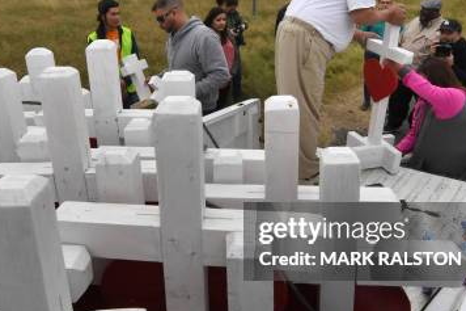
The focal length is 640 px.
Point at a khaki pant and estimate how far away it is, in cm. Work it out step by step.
Position in the image: (303, 82)
Edges: (296, 19), (312, 176)
Apparent span = sqrt((312 - 296)^2 + (176 - 19)^2) = 158 px
True span ≈ 110.8 cm
Distance = focal length * true span / apparent span = 640 * 110.8 / 158 = 448.8 cm
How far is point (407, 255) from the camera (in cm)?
218.7
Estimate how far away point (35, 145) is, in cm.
258.4
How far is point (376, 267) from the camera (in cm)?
215.6
